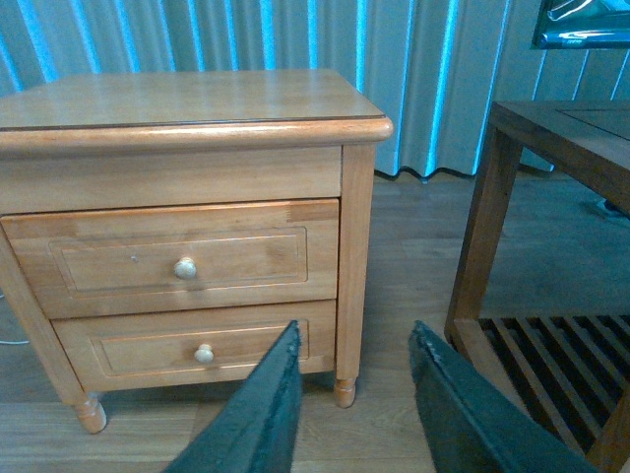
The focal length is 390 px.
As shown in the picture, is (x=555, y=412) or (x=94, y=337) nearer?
(x=94, y=337)

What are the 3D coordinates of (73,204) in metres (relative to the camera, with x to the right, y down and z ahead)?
(-0.263, -0.040, 0.421)

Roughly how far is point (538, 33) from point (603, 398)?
1.875 feet

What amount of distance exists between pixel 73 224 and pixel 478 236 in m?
0.603

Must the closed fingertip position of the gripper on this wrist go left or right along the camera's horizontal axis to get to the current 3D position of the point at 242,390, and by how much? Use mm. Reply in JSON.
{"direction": "left", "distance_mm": 21}

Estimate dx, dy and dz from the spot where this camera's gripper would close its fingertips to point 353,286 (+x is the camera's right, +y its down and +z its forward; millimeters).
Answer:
(43, 37, 419)

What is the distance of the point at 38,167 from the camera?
15.54 inches

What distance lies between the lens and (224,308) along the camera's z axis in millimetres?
517

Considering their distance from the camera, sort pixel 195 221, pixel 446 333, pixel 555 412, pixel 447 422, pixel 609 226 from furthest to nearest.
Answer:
1. pixel 609 226
2. pixel 446 333
3. pixel 555 412
4. pixel 195 221
5. pixel 447 422

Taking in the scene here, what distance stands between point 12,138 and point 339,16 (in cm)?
116.8

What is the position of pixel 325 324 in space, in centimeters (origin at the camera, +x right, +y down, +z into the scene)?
(1.4, 11.8, 55.4)

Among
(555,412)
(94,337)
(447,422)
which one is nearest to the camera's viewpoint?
(447,422)

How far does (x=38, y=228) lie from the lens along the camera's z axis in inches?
16.76

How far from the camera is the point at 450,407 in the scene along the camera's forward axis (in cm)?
7.6

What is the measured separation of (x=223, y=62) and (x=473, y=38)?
0.866 meters

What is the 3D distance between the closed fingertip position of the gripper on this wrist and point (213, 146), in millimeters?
338

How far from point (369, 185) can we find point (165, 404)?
524 mm

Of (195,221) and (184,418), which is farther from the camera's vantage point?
(184,418)

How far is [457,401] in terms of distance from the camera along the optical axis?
7.3 cm

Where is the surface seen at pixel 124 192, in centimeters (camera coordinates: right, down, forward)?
(-20.6, -5.2, 42.1)

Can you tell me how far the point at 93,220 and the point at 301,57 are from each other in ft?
3.611

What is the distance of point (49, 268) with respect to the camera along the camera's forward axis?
45.3cm

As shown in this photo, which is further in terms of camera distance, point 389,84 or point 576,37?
point 389,84

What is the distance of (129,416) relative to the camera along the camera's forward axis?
656 millimetres

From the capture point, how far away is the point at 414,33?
1.356m

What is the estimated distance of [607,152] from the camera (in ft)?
1.242

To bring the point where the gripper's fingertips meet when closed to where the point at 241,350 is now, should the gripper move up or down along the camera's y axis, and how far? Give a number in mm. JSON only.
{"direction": "down", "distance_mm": 133}
